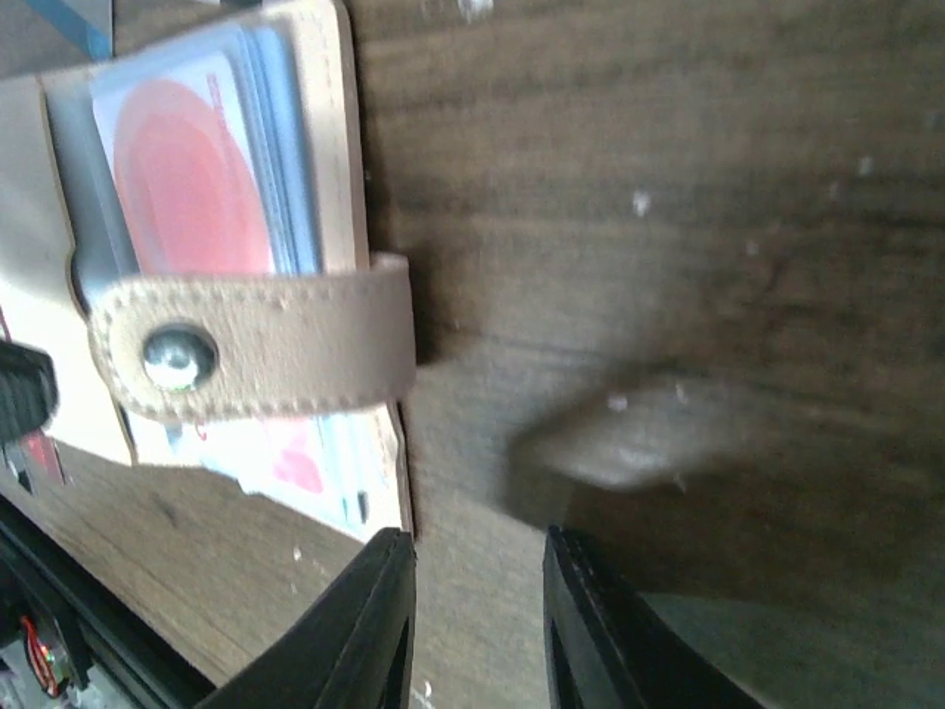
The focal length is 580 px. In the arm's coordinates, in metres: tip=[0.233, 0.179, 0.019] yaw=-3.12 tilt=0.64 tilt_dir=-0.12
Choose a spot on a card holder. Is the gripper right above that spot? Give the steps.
Card holder: pixel (303, 346)
Where the gripper would land: (512, 532)
Gap right in the picture ≈ -0.020 m
Gap up in the picture ≈ 0.038 m
Picture right, in the arm's axes = (cos(yaw), sin(yaw)) = (cos(-3.12), sin(-3.12)) = (-1.000, -0.022)
Picture up, in the arm's axes = (-sin(yaw), cos(yaw)) = (0.022, -1.000)
Move = gap right × picture right + gap up × picture up = -0.020 × (-1.000, -0.022) + 0.038 × (0.022, -1.000) = (0.021, -0.038) m
Goal = tip + move = (0.233, 0.179) + (0.021, -0.038) = (0.254, 0.141) m
Distance to move = √(0.021² + (-0.038)²) = 0.043 m
Lined up (within 0.02 m)? 0.043 ≥ 0.02, so no
